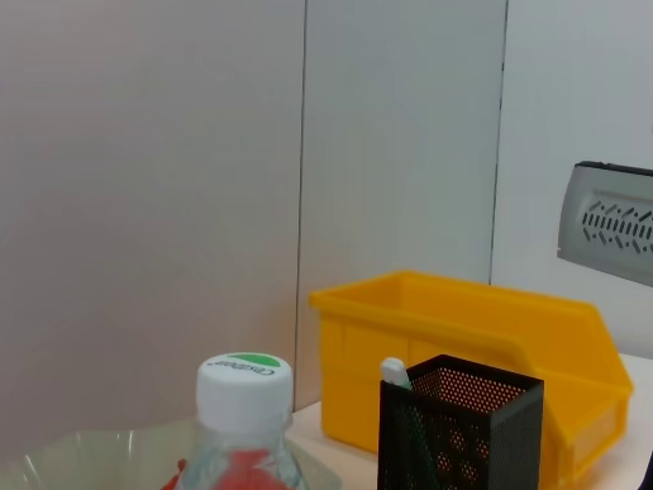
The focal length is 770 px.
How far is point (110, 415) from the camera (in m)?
0.515
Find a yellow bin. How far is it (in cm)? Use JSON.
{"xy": [413, 317], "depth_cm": 55.2}
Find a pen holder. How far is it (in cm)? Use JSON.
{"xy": [461, 434], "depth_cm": 41.8}
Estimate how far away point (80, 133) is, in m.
0.469
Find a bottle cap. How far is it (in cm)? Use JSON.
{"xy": [243, 388], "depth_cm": 24.0}
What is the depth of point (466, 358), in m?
0.533
